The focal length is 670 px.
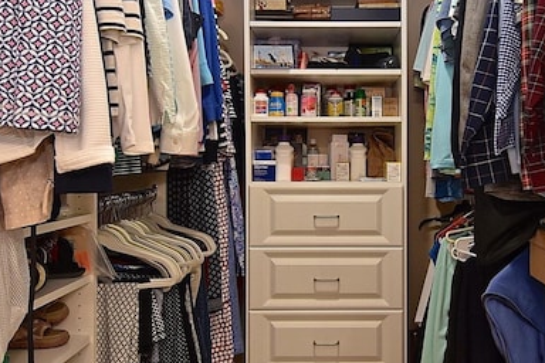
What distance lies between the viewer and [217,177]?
2.32m

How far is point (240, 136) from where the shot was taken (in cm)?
261

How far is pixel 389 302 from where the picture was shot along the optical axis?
7.97 ft

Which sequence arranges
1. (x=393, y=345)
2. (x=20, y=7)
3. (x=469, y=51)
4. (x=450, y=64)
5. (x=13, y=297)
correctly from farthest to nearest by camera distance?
(x=393, y=345) → (x=450, y=64) → (x=469, y=51) → (x=13, y=297) → (x=20, y=7)

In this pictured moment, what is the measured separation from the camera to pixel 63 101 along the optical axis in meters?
1.04

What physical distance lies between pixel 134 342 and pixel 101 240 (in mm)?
305

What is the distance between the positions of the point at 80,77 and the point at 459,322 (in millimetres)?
1193

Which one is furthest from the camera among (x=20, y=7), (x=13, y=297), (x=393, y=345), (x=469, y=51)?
(x=393, y=345)

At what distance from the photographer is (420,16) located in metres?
2.79

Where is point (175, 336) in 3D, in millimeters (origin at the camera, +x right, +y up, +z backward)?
(-262, -421, -1854)

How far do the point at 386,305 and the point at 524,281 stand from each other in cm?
82

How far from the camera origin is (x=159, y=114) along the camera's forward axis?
1.47 meters

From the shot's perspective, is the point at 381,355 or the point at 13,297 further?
the point at 381,355

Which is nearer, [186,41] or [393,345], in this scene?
[186,41]

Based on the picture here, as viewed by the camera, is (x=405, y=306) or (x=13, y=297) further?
(x=405, y=306)

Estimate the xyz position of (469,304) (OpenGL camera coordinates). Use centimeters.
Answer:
(53, -33, -177)

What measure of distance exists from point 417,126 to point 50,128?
2009 mm

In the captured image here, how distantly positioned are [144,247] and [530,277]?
1.04m

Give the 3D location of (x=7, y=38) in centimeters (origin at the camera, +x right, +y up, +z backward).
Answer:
(-40, 21, -103)

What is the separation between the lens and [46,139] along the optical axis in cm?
116

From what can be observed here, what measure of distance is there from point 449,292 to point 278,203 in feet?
2.40

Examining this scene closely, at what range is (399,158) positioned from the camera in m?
2.49

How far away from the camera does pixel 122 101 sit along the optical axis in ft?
4.00
